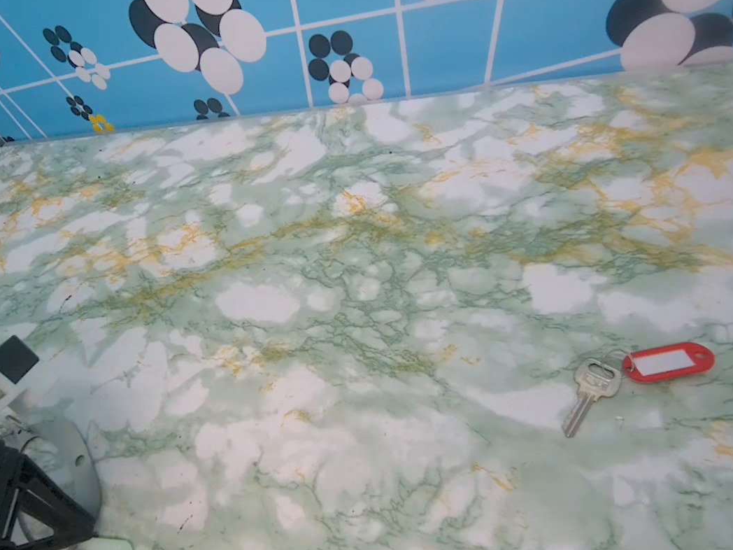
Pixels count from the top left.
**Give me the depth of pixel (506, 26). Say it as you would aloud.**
forty-nine centimetres

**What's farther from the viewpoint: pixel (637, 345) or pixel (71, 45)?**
pixel (71, 45)

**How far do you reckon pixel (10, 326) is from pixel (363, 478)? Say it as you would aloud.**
forty-three centimetres

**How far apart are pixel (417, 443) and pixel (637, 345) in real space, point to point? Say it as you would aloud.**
fifteen centimetres

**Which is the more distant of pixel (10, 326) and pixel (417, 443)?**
pixel (10, 326)

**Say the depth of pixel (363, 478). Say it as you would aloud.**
thirty-one centimetres

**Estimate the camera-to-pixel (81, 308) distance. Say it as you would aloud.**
forty-six centimetres

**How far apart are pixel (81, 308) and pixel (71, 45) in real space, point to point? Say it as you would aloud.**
thirty-four centimetres

